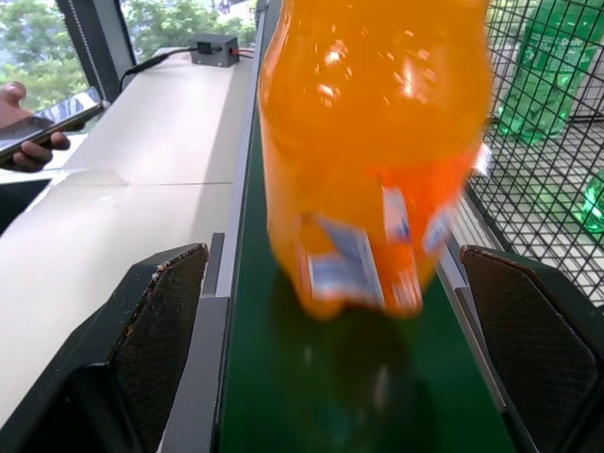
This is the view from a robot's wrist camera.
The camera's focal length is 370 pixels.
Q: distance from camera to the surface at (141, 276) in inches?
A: 2.9 inches
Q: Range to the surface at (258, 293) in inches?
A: 5.6 inches
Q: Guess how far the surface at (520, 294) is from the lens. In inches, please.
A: 3.0 inches
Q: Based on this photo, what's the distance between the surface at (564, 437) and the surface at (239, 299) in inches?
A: 4.1 inches
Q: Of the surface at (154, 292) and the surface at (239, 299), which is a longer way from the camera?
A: The surface at (239, 299)
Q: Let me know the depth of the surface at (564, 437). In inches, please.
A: 2.5 inches
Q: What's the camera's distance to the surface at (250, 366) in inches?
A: 4.8 inches
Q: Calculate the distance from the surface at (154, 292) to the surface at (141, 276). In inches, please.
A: 0.2 inches
